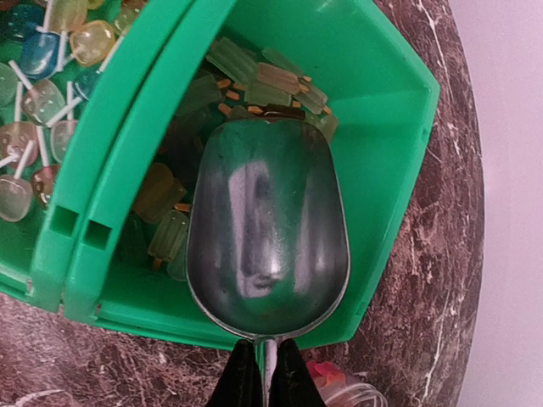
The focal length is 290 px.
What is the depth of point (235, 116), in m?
0.151
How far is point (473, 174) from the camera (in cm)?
32.1
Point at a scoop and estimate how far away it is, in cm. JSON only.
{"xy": [268, 258], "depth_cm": 9.6}
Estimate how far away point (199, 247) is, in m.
0.101
